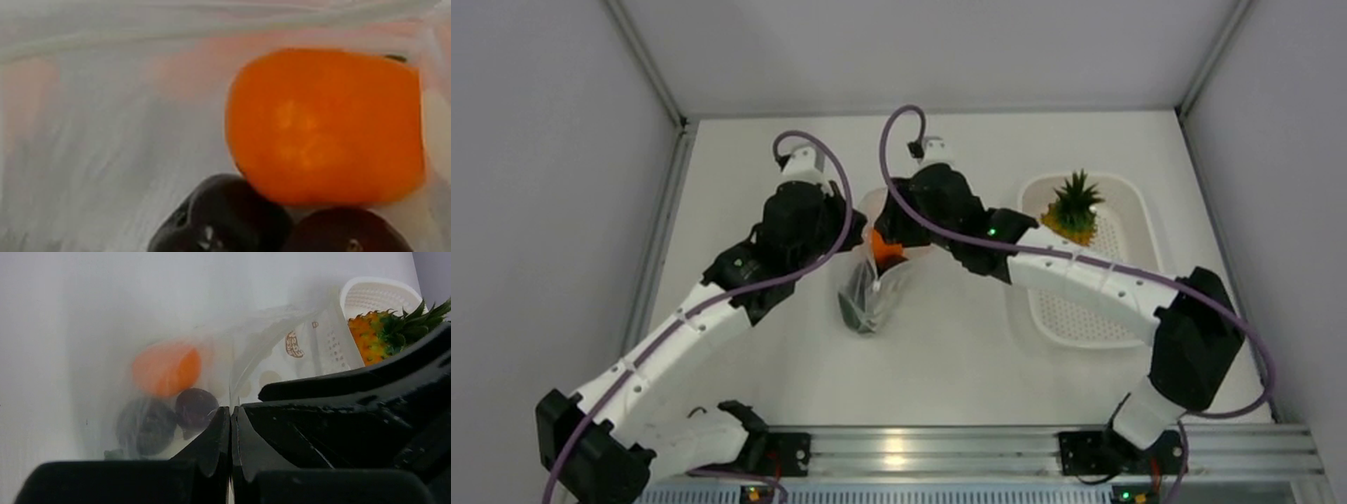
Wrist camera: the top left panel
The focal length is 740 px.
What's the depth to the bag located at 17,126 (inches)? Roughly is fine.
16in

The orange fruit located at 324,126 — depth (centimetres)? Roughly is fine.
27cm

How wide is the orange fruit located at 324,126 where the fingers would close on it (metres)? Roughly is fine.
0.07m

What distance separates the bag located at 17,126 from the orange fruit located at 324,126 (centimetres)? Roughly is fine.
20cm

